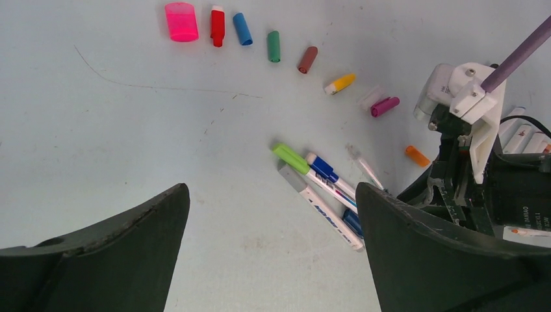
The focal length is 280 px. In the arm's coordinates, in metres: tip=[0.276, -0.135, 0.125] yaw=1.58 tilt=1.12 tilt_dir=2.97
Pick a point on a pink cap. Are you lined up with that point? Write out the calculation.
Pink cap: at (175, 16)
Going straight down, the gripper lands at: (229, 200)
Error right in the picture ≈ -0.059 m
Error up in the picture ≈ 0.166 m
Picture right, in the arm's axes = (cos(yaw), sin(yaw)) = (cos(1.58), sin(1.58)) = (-0.009, 1.000)
Picture up, in the arm's axes = (-sin(yaw), cos(yaw)) = (-1.000, -0.009)
Move = error right × picture right + error up × picture up = -0.059 × (-0.009, 1.000) + 0.166 × (-1.000, -0.009) = (-0.165, -0.060) m
Goal = tip + move = (0.276, -0.135) + (-0.165, -0.060) = (0.111, -0.195) m
Distance to move = √((-0.165)² + (-0.060)²) = 0.176 m
Lined up (within 0.02 m)? 0.176 ≥ 0.02, so no
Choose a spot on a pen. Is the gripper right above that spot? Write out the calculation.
Pen: at (297, 182)
Going straight down, the gripper lands at: (229, 200)
Error right in the picture ≈ 0.065 m
Error up in the picture ≈ 0.018 m
Picture right, in the arm's axes = (cos(yaw), sin(yaw)) = (cos(1.58), sin(1.58)) = (-0.009, 1.000)
Picture up, in the arm's axes = (-sin(yaw), cos(yaw)) = (-1.000, -0.009)
Move = error right × picture right + error up × picture up = 0.065 × (-0.009, 1.000) + 0.018 × (-1.000, -0.009) = (-0.019, 0.065) m
Goal = tip + move = (0.276, -0.135) + (-0.019, 0.065) = (0.257, -0.070) m
Distance to move = √((-0.019)² + 0.065²) = 0.068 m
Lined up (within 0.02 m)? 0.068 ≥ 0.02, so no
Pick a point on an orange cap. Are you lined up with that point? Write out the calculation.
Orange cap: at (414, 154)
Going straight down, the gripper lands at: (229, 200)
Error right in the picture ≈ 0.221 m
Error up in the picture ≈ 0.058 m
Picture right, in the arm's axes = (cos(yaw), sin(yaw)) = (cos(1.58), sin(1.58)) = (-0.009, 1.000)
Picture up, in the arm's axes = (-sin(yaw), cos(yaw)) = (-1.000, -0.009)
Move = error right × picture right + error up × picture up = 0.221 × (-0.009, 1.000) + 0.058 × (-1.000, -0.009) = (-0.060, 0.220) m
Goal = tip + move = (0.276, -0.135) + (-0.060, 0.220) = (0.216, 0.085) m
Distance to move = √((-0.060)² + 0.220²) = 0.228 m
Lined up (within 0.02 m)? 0.228 ≥ 0.02, so no
